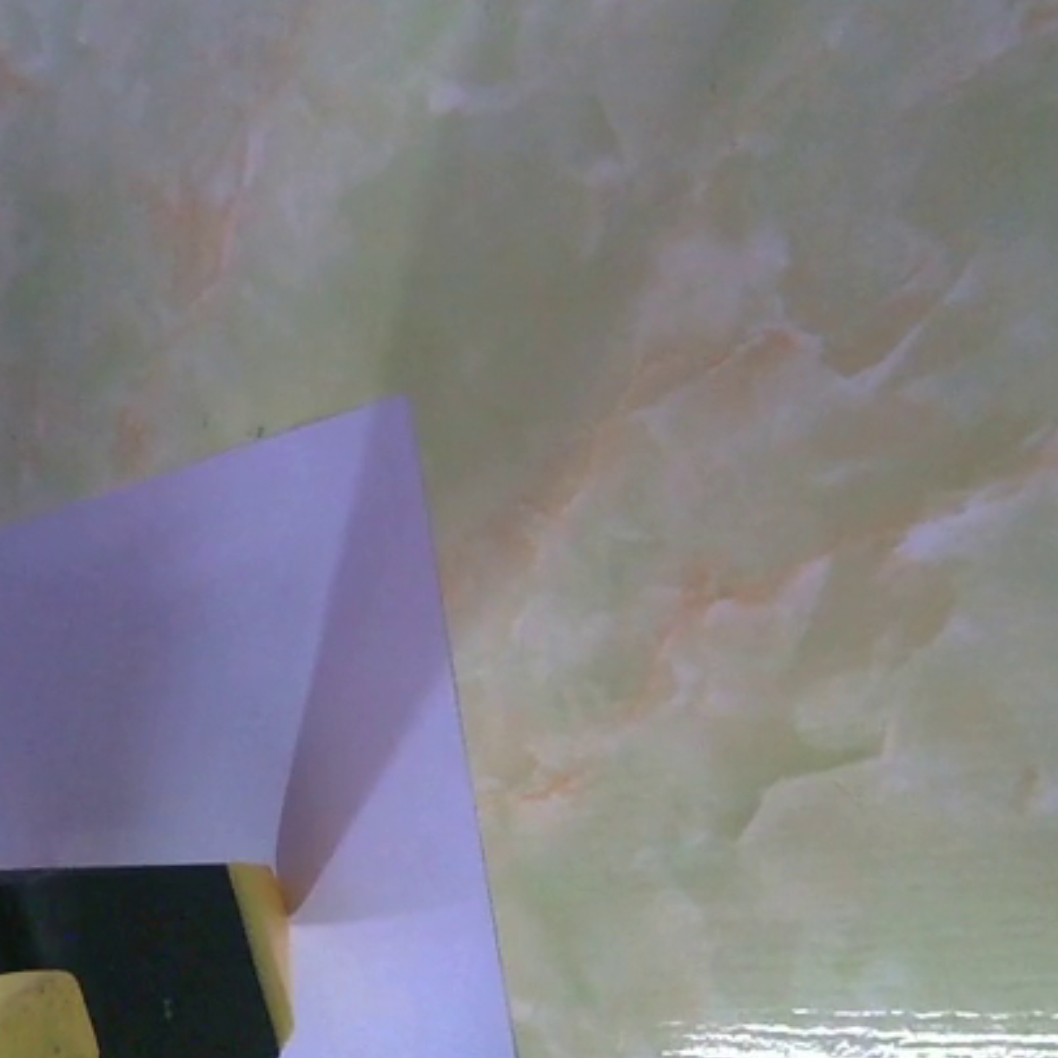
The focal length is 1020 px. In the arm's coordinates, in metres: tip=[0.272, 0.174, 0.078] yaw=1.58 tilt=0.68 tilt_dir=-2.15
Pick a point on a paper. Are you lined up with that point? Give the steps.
Paper: at (191, 665)
Where the gripper would land if it went straight down: (842, 826)
Gap right in the image ≈ -0.145 m
Gap up in the image ≈ 0.017 m
Image right, in the arm's axes = (cos(yaw), sin(yaw)) = (cos(1.58), sin(1.58)) = (-0.009, 1.000)
Image up, in the arm's axes = (-sin(yaw), cos(yaw)) = (-1.000, -0.009)
Move = gap right × image right + gap up × image up = -0.145 × (-0.009, 1.000) + 0.017 × (-1.000, -0.009) = (-0.016, -0.145) m
Target = tip + move = (0.272, 0.174) + (-0.016, -0.145) = (0.256, 0.029) m
Distance to move = √((-0.016)² + (-0.145)²) = 0.146 m
Lined up (within 0.02 m)? 0.146 ≥ 0.02, so no
